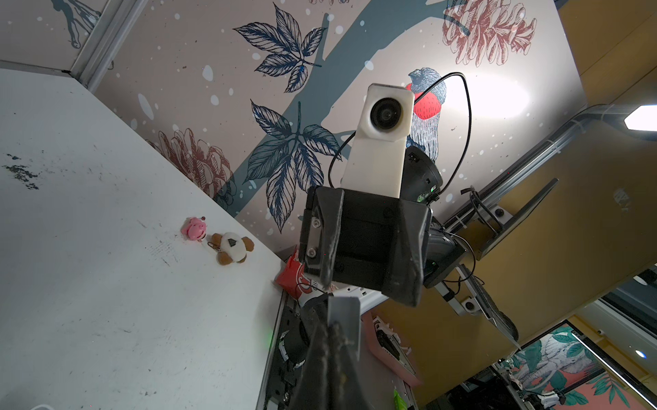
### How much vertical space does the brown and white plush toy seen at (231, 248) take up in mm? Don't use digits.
thirty-seven millimetres

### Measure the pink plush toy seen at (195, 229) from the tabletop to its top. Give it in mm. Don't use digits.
thirty-five millimetres

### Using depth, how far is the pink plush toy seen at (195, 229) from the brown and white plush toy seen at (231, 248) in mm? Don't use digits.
eighty-seven millimetres

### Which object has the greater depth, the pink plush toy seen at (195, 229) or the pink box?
the pink box

